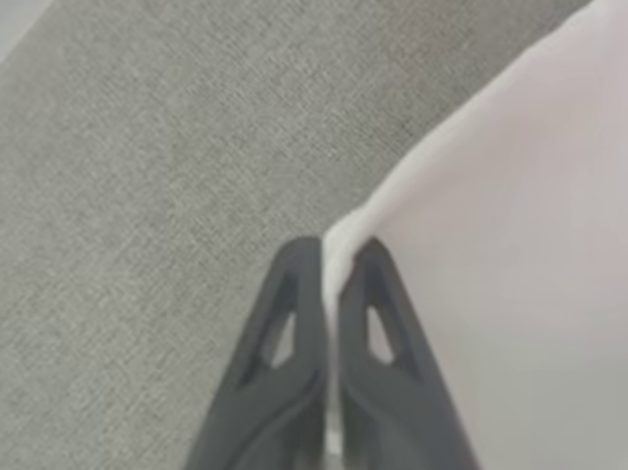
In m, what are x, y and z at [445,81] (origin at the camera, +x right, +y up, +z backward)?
(0.041, 0.048, -0.246)

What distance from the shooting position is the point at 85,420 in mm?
279

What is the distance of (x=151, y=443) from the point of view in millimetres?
269

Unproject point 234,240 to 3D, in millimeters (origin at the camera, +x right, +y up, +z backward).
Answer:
(-26, -2, -265)

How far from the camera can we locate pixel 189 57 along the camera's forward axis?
280 mm

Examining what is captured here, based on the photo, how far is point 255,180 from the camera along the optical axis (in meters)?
0.27

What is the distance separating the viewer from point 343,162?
255mm

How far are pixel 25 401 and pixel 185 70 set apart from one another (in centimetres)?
12.9

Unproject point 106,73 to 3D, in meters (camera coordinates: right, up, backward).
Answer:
(-0.075, 0.059, -0.292)

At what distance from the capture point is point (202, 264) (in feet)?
0.88

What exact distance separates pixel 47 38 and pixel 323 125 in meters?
0.12

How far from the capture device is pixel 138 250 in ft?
0.91

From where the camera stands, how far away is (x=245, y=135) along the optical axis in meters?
0.27

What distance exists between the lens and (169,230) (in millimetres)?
274
